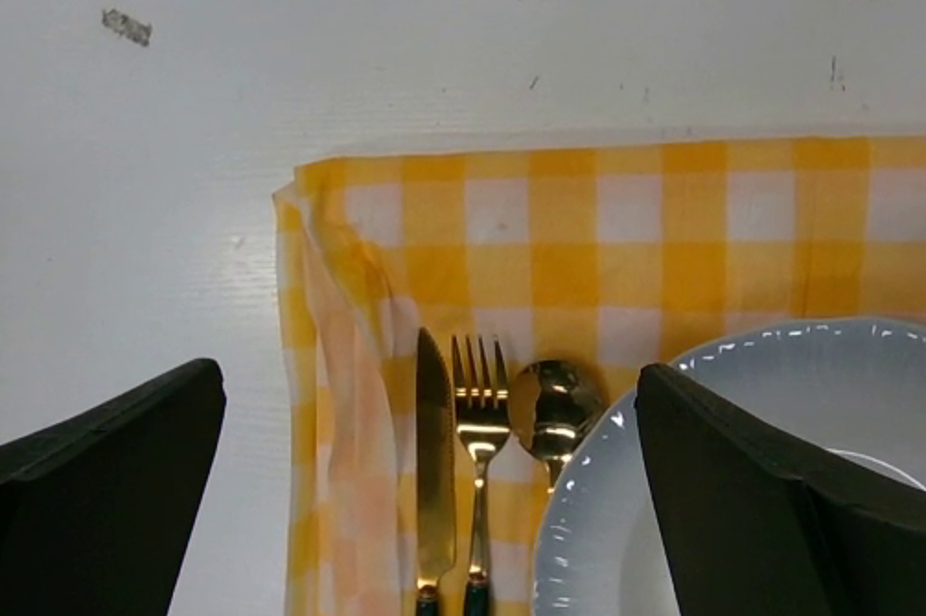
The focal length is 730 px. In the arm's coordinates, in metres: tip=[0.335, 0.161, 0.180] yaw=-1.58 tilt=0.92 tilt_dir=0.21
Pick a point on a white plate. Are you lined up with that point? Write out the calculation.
White plate: pixel (914, 401)
Where the gripper would land if lowered vertically: (542, 339)
Offset right in the picture: about 0.129 m
Offset up in the picture: about -0.018 m
Picture right, in the arm's axes = (cos(yaw), sin(yaw)) = (cos(-1.58), sin(-1.58)) = (-0.009, -1.000)
Picture up, in the arm's axes = (-sin(yaw), cos(yaw)) = (1.000, -0.009)
Move = offset right * picture right + offset up * picture up = 0.129 * (-0.009, -1.000) + (-0.018) * (1.000, -0.009) = (-0.019, -0.129) m
Target = tip + move = (0.335, 0.161) + (-0.019, -0.129) = (0.316, 0.032) m
Length of the move = sqrt((-0.019)^2 + (-0.129)^2) = 0.130 m
Lined up (within 0.02 m)? 0.130 >= 0.02, so no
